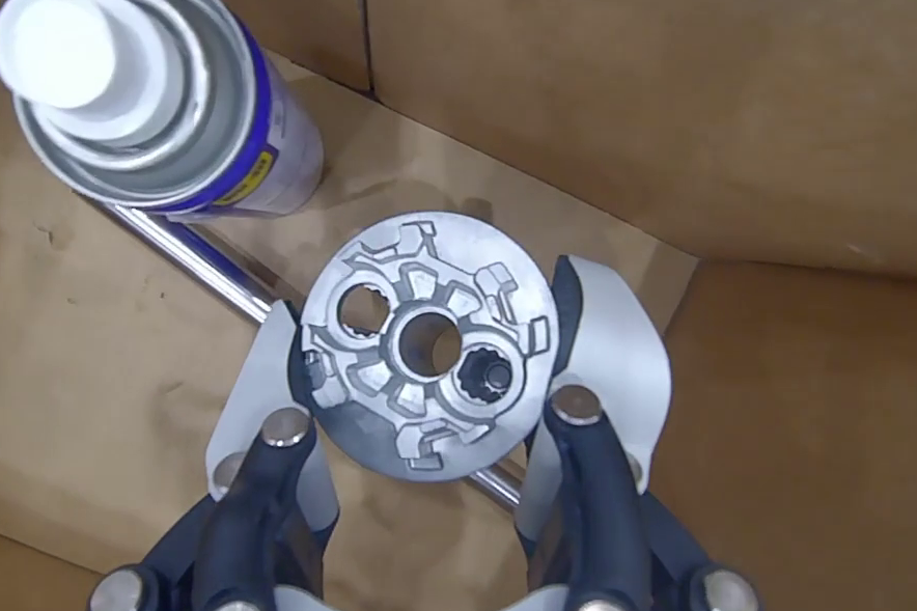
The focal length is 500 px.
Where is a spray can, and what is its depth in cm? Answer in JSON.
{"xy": [148, 99], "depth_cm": 7.9}
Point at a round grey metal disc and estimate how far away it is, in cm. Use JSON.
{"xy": [406, 414], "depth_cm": 10.1}
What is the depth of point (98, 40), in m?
0.070
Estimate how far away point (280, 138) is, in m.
0.112
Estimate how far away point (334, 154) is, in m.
0.186
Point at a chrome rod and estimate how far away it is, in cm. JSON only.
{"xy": [203, 258], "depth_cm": 17.5}
